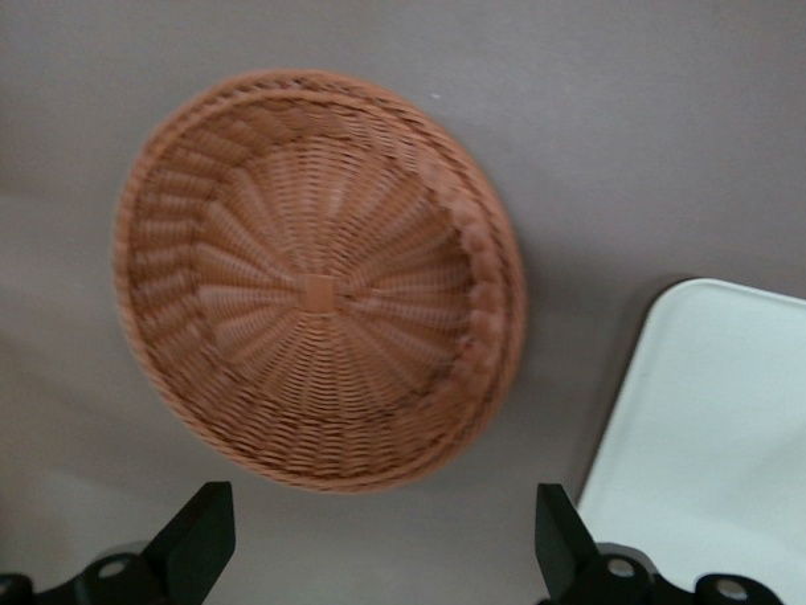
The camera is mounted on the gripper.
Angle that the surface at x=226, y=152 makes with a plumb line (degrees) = 35 deg
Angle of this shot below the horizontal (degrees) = 70 deg
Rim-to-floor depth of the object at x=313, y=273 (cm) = 4.6 centimeters
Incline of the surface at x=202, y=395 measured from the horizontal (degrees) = 59 deg
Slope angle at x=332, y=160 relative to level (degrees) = 2 deg
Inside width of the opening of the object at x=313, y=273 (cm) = 27.4 centimeters
